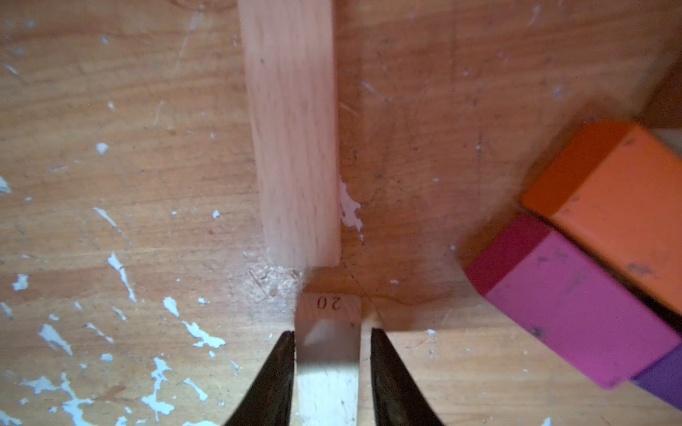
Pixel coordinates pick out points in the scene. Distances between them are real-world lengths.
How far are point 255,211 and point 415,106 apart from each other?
67 millimetres

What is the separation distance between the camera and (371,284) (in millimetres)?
97

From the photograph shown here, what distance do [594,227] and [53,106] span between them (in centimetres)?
18.5

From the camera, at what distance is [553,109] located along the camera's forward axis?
7.5cm

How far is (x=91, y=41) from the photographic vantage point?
8.0 cm

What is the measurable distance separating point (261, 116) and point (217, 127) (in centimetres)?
2.6

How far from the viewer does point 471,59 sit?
0.073 meters

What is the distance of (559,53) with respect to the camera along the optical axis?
0.071m

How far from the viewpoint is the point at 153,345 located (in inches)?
4.54

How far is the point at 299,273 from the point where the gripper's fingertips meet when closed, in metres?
0.030

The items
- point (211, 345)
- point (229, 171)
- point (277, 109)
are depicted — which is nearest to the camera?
point (277, 109)

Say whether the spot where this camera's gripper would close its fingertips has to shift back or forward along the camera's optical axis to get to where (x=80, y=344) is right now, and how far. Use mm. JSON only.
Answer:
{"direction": "forward", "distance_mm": 24}

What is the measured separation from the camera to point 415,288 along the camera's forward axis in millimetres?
96

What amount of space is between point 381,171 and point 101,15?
0.104 metres

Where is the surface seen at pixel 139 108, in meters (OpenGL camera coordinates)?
(-0.069, 0.033, -0.085)

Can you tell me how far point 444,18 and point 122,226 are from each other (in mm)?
137

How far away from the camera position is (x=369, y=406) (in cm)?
11.6

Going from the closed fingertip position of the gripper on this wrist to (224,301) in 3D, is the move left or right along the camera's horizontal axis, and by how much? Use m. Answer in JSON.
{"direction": "left", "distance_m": 0.049}

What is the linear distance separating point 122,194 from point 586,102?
0.544 ft

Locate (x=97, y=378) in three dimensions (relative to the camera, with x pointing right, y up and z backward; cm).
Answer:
(-12.4, -8.3, -12.5)

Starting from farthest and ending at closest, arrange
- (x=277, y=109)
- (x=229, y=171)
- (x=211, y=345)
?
(x=211, y=345)
(x=229, y=171)
(x=277, y=109)

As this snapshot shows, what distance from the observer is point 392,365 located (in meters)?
0.074

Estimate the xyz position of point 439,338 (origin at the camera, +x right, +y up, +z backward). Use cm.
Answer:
(4.5, -5.2, -10.2)

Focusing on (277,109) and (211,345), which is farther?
(211,345)

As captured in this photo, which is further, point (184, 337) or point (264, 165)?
point (184, 337)

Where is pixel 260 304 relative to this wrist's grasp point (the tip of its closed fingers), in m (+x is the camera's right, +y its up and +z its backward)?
(-0.033, 0.012, -0.009)
